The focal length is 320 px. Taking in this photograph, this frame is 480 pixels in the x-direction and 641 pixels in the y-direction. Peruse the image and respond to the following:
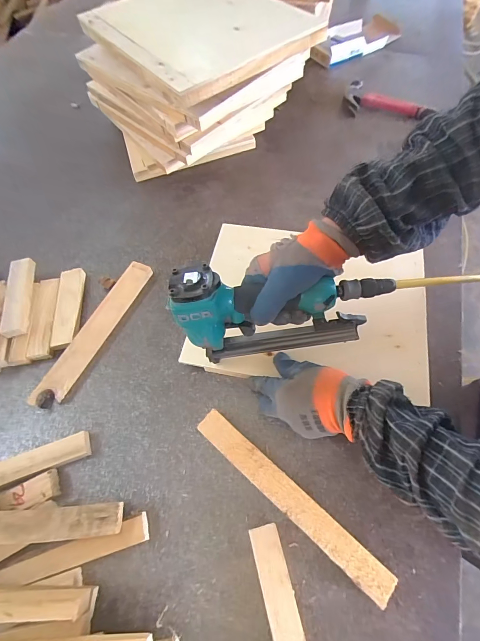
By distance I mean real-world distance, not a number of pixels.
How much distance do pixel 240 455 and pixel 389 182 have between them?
0.367m

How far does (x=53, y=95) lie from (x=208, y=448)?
3.652 feet

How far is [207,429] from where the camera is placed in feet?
1.458

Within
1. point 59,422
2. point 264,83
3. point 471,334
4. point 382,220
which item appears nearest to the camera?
point 382,220

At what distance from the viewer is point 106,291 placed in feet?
1.963

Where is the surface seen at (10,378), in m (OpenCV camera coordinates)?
(-0.381, 0.096, 0.532)

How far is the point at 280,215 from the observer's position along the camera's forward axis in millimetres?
660

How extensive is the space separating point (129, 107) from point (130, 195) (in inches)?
6.87

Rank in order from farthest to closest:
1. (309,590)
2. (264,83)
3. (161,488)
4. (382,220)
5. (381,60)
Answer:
(381,60) → (264,83) → (161,488) → (309,590) → (382,220)

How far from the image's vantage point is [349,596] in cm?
37.1

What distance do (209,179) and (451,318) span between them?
0.558 metres

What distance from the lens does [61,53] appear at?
1129 millimetres

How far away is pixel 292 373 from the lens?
43.1cm

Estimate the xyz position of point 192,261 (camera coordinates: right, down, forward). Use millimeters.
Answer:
(-92, -114, 621)

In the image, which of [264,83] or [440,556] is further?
[264,83]

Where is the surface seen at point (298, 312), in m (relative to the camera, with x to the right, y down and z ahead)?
(0.071, -0.009, 0.394)

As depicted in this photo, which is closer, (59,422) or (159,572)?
(159,572)

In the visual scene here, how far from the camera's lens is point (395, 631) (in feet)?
1.175

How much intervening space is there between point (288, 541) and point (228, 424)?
157 mm

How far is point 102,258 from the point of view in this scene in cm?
64.4

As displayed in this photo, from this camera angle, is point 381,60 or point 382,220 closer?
point 382,220

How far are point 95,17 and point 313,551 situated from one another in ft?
3.162

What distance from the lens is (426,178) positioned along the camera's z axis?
31.3 cm
